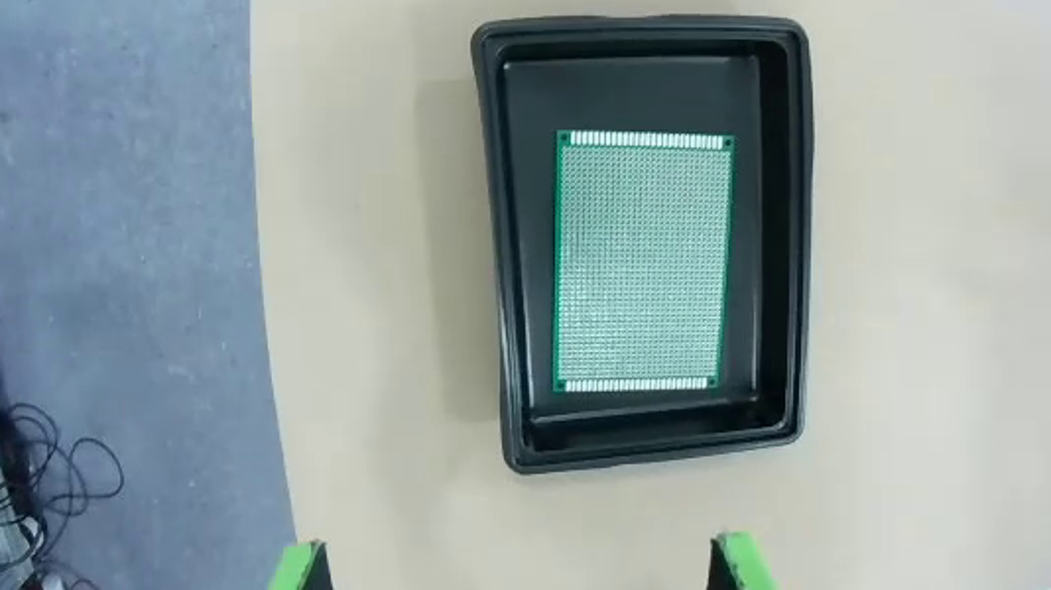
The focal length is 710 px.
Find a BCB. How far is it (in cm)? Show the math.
Location: (644, 258)
Edge pixels: (641, 389), (644, 131)
Span in pixels = sqrt((644 - 641)^2 + (389 - 131)^2) = 258 px
Actual span: about 11.9 cm
Depth = focal length * actual span / span in pixels = 710 * 11.9 / 258 = 32.7 cm
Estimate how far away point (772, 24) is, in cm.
25.7
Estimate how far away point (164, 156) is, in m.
1.10
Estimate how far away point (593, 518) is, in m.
0.35
